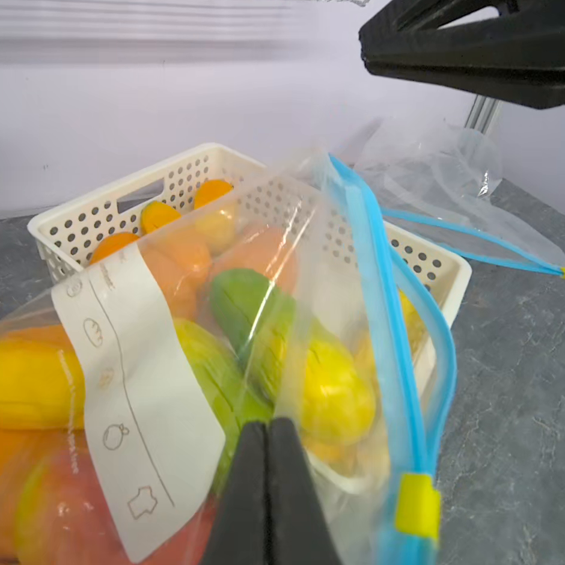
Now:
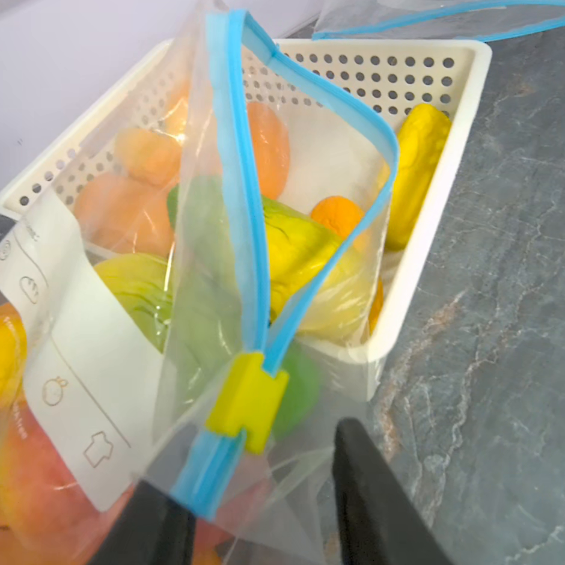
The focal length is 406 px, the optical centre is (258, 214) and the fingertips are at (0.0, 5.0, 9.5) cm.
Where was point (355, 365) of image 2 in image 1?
[342, 494]
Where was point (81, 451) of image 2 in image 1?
[126, 500]
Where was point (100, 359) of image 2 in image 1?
[166, 420]
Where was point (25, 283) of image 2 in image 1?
[88, 325]
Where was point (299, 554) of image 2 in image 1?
out of view
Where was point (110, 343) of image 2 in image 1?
[180, 409]
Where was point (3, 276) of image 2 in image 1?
[68, 311]
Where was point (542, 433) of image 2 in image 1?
out of view
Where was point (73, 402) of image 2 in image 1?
[129, 451]
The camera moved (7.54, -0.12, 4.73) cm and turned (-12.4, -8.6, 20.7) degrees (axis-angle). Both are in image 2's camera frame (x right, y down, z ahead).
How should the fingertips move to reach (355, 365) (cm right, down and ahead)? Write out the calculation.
In image 1: (342, 494)
Lens distortion: small
With the camera's turn undone = (342, 494) rotated by (12.4, 8.6, -20.7) degrees = (470, 339)
Disparity in x = 470 - 355 = 115 px
Pixels from centre = 470 - 258 = 212 px
Depth = (focal length * move right - pixels from centre * move ahead) / disparity = (406 * 7.54 - 212 * 4.73) / 115 = (3061.24 - 1002.76) / 115 = 2058.48 / 115 = 17.9 cm
Right of the camera ≈ 4.3 cm
Down from the camera ≈ 6.3 cm
From the fingertips = (right, down, depth) - fingertips = (4.3, 6.3, 17.9) - (0.0, 5.0, 9.5) = (4.3, 1.3, 8.4) cm
Would closing now pinch that exact spot? no
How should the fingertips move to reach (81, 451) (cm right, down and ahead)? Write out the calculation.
In image 1: (126, 500)
Lens distortion: small
With the camera's turn undone = (126, 500) rotated by (12.4, 8.6, -20.7) degrees = (280, 395)
Disparity in x = 280 - 81 = 199 px
Pixels from centre = 280 - 258 = 22 px
Depth = (focal length * move right - pixels from centre * move ahead) / disparity = (406 * 7.54 - 22 * 4.73) / 199 = (3061.24 - 104.06) / 199 = 2957.18 / 199 = 14.9 cm
Right of the camera ≈ -6.5 cm
Down from the camera ≈ 8.2 cm
From the fingertips = (right, down, depth) - fingertips = (-6.5, 8.2, 14.9) - (0.0, 5.0, 9.5) = (-6.5, 3.2, 5.4) cm
Would closing now pinch that exact spot? no
